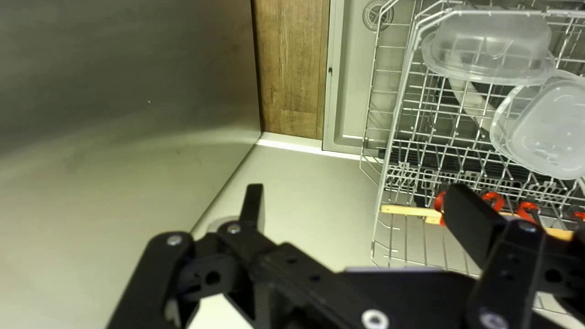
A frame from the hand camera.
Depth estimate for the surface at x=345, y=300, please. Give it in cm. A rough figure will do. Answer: roughly 7 centimeters
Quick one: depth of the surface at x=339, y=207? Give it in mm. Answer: roughly 808 millimeters
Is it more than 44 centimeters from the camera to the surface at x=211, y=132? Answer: yes
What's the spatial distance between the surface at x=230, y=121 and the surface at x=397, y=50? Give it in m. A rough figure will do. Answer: roughly 0.44 meters
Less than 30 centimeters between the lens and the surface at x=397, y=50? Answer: no
